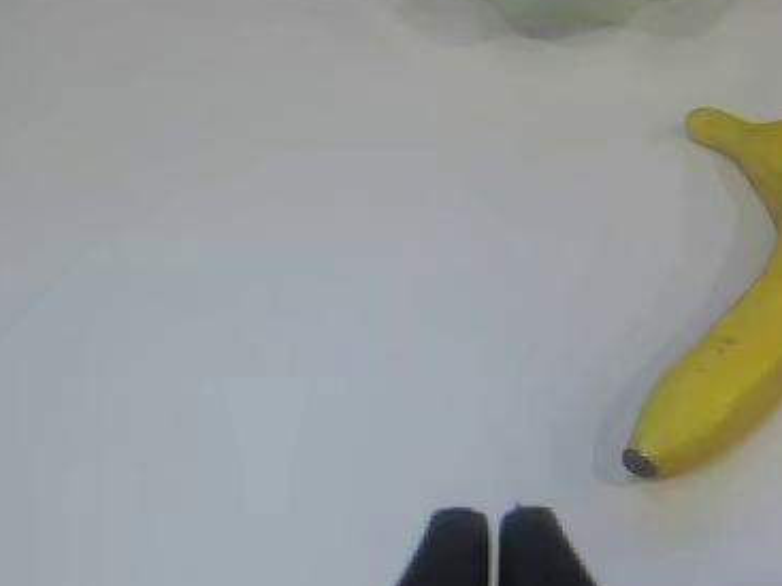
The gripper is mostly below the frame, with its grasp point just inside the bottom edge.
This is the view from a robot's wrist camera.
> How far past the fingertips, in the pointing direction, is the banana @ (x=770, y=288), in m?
0.265
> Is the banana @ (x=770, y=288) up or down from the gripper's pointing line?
down
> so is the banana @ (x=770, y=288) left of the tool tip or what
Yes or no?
No
